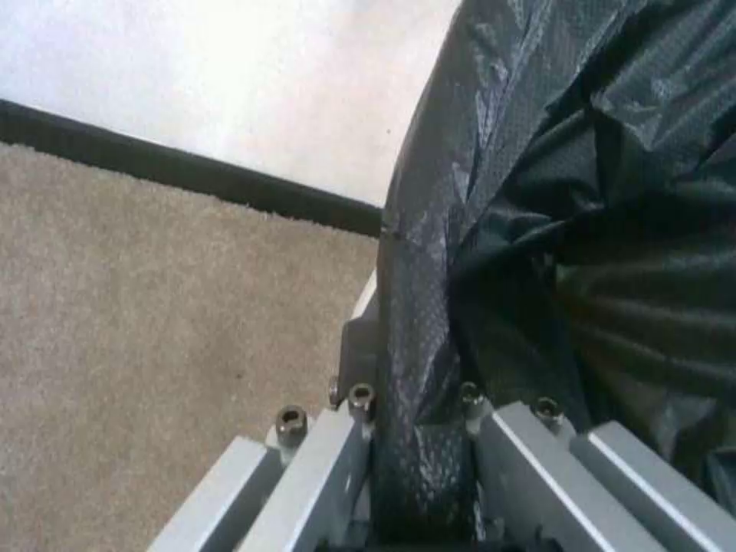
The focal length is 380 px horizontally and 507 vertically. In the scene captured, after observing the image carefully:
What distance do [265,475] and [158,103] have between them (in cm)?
46.2

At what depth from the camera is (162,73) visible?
1.357 feet

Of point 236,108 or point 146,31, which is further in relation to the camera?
point 236,108

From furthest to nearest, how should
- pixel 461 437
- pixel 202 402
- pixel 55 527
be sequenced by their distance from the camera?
1. pixel 202 402
2. pixel 55 527
3. pixel 461 437

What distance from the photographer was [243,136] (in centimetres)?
48.2

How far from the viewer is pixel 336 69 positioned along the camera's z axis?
1.379 ft

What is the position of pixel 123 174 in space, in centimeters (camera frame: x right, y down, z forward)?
(-33.7, -10.8, 51.1)

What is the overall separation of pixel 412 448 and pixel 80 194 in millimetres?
559

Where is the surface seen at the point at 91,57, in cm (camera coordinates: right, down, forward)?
(-29.6, -17.9, 39.6)

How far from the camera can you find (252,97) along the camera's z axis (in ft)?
1.447

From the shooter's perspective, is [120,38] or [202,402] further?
[202,402]

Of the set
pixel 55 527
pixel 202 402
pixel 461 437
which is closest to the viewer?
pixel 461 437

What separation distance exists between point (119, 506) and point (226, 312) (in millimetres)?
197

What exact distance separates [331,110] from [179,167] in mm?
224

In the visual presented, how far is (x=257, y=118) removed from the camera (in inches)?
18.23

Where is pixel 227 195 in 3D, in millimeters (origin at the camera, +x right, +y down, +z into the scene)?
(-206, -93, 549)

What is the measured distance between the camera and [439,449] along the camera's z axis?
92 millimetres

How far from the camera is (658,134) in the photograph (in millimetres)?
140

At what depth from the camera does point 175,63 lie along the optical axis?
1.329 feet

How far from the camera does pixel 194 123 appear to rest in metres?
0.463

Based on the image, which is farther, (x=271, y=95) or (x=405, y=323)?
(x=271, y=95)

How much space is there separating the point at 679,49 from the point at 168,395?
0.488 meters

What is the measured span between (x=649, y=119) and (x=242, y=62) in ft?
1.271
